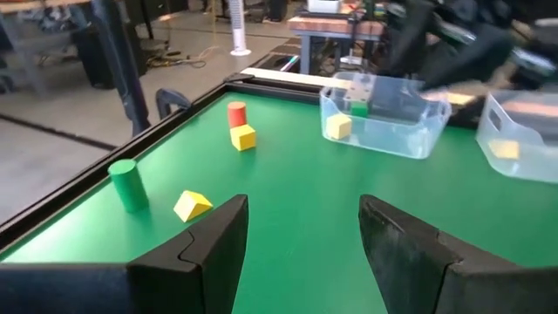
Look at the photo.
- What horizontal direction, left or right, takes the yellow cube @ (193, 205) to the yellow block @ (337, 122) in this picture?
= right
- To head to the yellow cube @ (193, 205), should the yellow block @ (337, 122) move down or up in the image?
= down
- In the direction the gripper is pointing, would moving 0.6 m leave the fingertips short of the yellow block @ (337, 122)?
= nope
